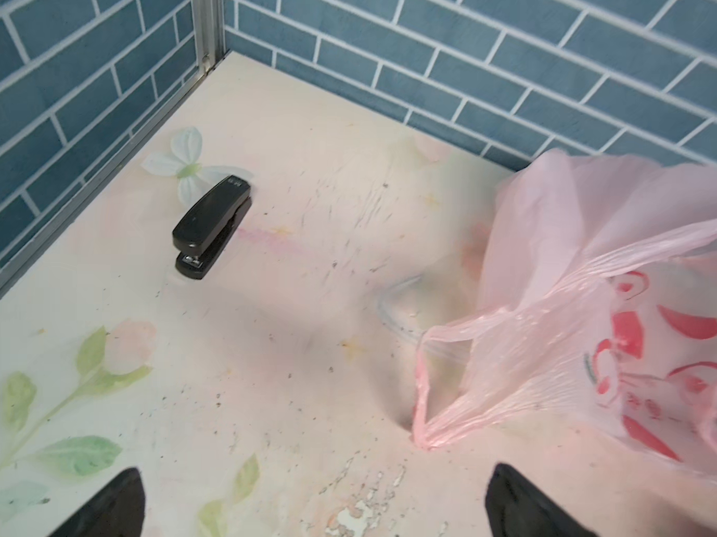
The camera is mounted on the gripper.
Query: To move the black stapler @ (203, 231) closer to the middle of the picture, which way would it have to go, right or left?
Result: Right.
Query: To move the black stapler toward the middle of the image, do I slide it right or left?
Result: Right.
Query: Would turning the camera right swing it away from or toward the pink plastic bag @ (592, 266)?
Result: Toward.
